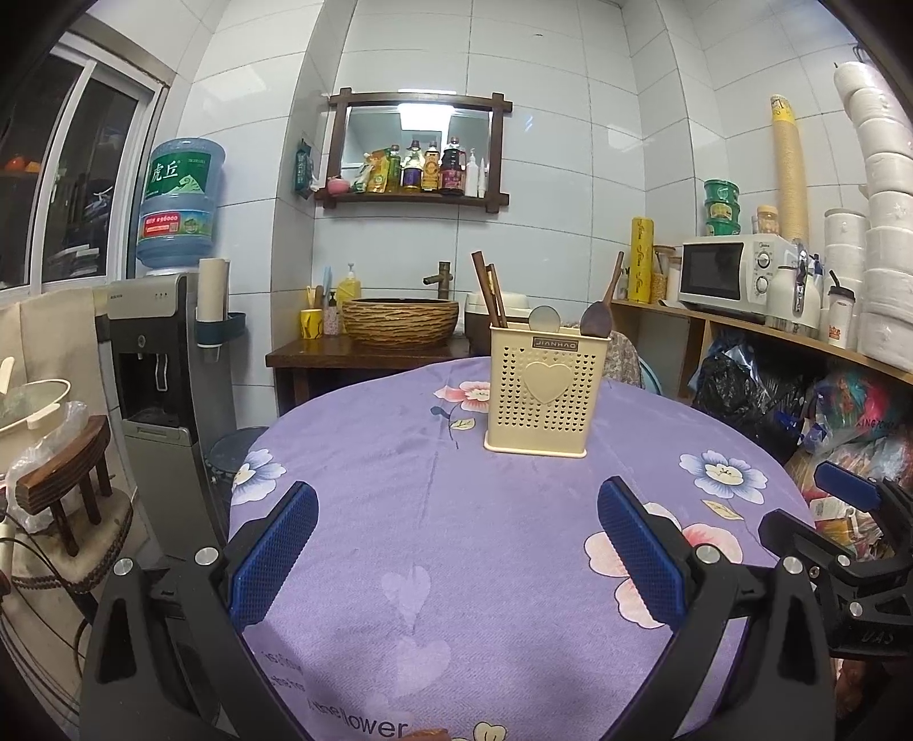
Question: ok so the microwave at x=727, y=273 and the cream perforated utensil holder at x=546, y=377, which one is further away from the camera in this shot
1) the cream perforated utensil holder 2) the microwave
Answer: 2

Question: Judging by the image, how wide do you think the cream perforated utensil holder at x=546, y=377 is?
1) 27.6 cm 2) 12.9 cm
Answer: 2

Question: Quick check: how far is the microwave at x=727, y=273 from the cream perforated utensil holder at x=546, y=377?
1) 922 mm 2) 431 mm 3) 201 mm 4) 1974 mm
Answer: 1

